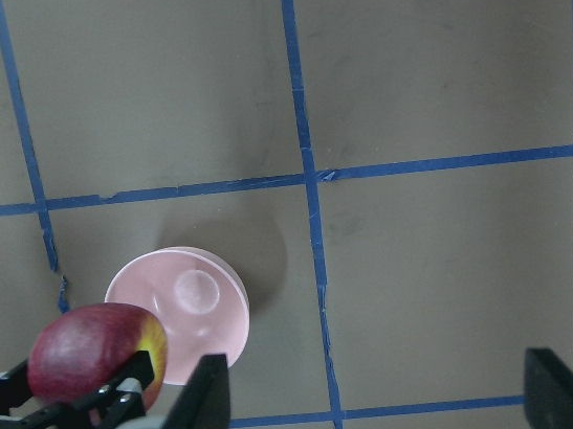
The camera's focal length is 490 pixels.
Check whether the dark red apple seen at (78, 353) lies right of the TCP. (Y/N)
N
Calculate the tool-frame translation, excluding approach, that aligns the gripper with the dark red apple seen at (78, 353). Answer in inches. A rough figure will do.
left: 7 in, down: 2 in
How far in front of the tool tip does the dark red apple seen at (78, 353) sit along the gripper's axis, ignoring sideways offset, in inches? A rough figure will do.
about 5 in
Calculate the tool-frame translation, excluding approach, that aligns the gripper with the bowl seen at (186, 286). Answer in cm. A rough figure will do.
left: 15 cm, down: 6 cm
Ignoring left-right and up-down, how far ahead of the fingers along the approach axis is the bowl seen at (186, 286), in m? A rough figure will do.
about 0.28 m
